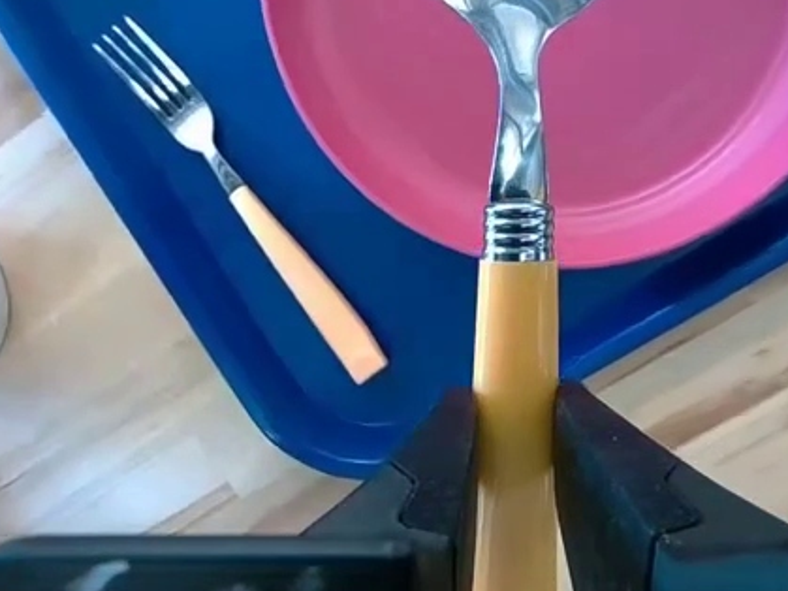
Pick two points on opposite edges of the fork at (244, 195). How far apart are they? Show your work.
Actual size ≈ 21.3 cm
Edge pixels: (112, 26), (380, 368)
Size in pixels = √((380 - 112)² + (368 - 26)²) = 434 px
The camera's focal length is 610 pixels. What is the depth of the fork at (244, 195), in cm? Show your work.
Distance from the camera = focal length · actual size / size in pixels = 610 · 21.3 / 434 = 29.9 cm
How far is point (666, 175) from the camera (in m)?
0.27
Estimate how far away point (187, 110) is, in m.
0.29
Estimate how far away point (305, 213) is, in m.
0.30
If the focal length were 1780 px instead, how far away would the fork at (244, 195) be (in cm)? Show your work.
Distance from the camera = focal length · actual size / size in pixels = 1780 · 21.3 / 434 = 87.4 cm
